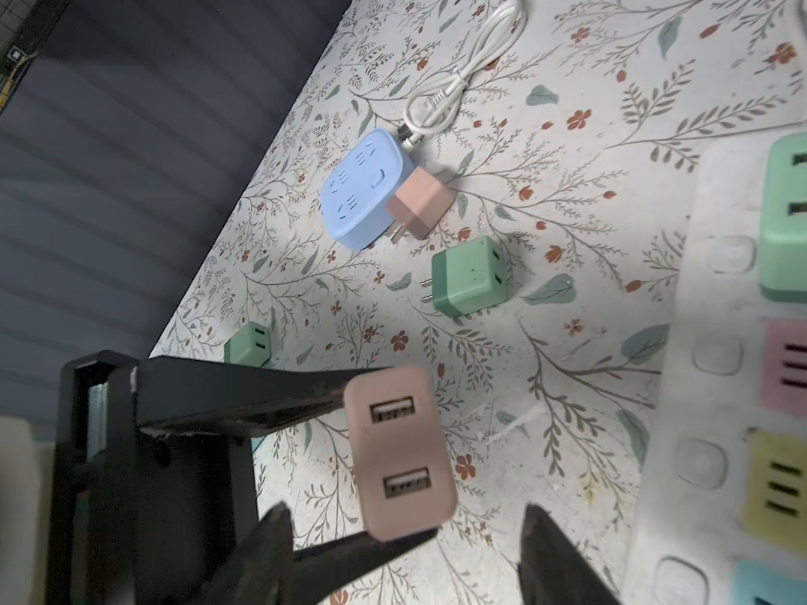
Would the white power strip lead if the green plug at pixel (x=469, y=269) and the white power strip got reeled in toward the camera together?
Answer: yes
Want the white power strip closer to the image centre? Push it from which side, right or left?
Answer: right
If the white power strip and the green plug swapped places, would the white power strip end up farther from the camera than it is now?
Answer: yes
Would the white power strip be on the right or left hand side of a person facing the camera head-on?
Answer: left
Suppose a check flags an error unless the green plug sits left of the gripper from the camera's view. Would the check pass?
Answer: no
